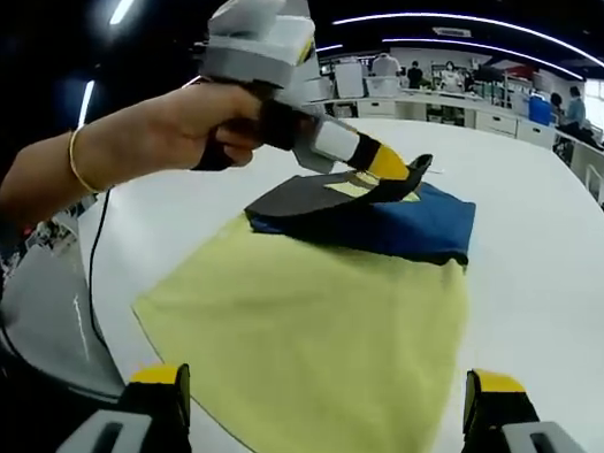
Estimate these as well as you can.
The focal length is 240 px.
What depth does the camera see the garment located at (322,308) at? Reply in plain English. 21.2 cm, roughly.
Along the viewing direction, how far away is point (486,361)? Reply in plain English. Depth: 12.6 cm.
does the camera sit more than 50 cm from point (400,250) no
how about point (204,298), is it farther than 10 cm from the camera yes
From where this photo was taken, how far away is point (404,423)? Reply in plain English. 11.0 cm or so.
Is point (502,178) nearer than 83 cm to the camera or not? yes
